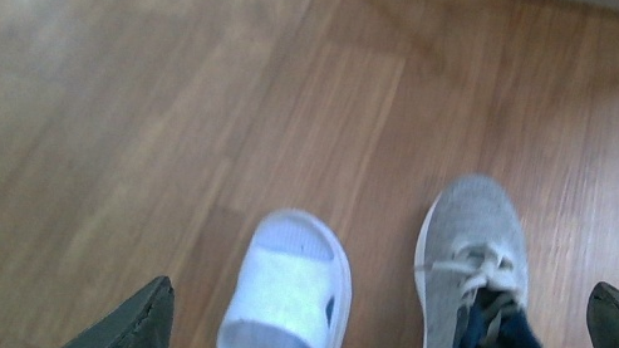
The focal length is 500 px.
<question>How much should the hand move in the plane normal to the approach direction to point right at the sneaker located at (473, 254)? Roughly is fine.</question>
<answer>99 millimeters right, 182 millimeters down</answer>
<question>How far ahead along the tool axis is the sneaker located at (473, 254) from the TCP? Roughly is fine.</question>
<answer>245 millimeters</answer>
